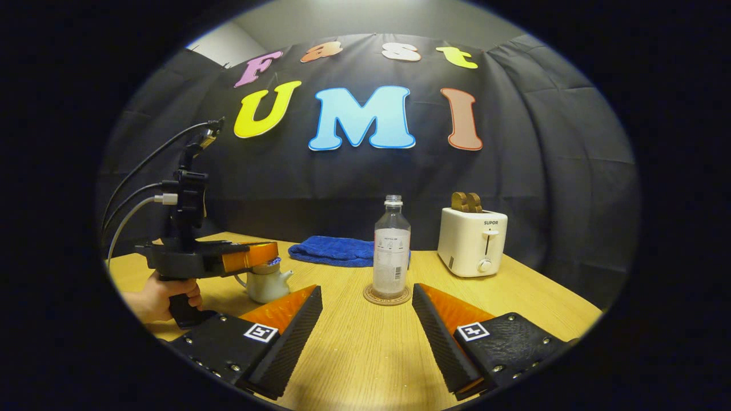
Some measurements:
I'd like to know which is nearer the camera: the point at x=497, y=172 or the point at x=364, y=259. point at x=364, y=259
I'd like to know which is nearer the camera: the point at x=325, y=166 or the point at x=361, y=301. point at x=361, y=301
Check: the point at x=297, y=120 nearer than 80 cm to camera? Yes
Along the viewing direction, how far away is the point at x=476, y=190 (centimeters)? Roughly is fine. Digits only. 53
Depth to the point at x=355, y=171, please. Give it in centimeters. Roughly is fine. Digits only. 56
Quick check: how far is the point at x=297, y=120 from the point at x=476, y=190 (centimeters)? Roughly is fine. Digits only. 69
